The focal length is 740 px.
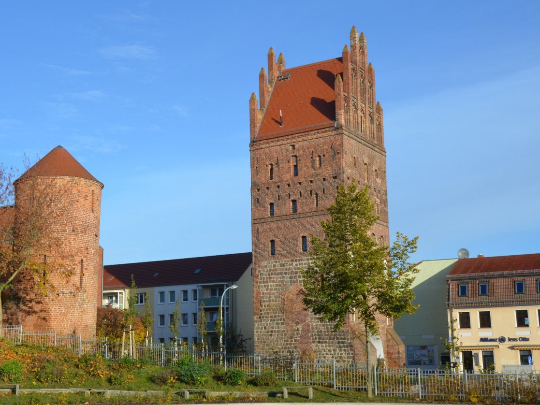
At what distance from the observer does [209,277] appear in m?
74.9

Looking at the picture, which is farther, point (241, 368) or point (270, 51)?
point (270, 51)

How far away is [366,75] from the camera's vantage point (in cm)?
5509

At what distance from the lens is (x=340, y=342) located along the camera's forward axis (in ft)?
154

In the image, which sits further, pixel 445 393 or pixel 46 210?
pixel 46 210

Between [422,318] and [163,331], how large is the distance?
27722mm

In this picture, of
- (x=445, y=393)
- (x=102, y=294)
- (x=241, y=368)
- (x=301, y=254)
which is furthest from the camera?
(x=102, y=294)

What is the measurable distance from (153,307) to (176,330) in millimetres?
17087

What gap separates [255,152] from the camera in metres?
53.3

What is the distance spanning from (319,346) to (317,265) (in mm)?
15913

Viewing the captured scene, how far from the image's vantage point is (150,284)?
7802 centimetres

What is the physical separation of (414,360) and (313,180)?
18.4 metres

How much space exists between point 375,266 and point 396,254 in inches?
43.3

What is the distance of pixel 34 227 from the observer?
3952cm

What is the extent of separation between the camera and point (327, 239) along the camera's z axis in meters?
34.6

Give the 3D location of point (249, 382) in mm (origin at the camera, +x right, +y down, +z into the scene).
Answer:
(-924, 7972, 32895)

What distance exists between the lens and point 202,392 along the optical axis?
2895cm

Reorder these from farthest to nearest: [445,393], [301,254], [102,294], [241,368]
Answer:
1. [102,294]
2. [301,254]
3. [241,368]
4. [445,393]

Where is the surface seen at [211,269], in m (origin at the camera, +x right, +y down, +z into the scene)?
(-5.96, 6.92, 75.96)

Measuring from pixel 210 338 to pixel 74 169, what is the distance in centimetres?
2931

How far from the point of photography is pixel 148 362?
37.2 meters

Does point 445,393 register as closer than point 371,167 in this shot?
Yes

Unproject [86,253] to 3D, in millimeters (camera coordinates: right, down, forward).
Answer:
(-11363, 3156, 45481)
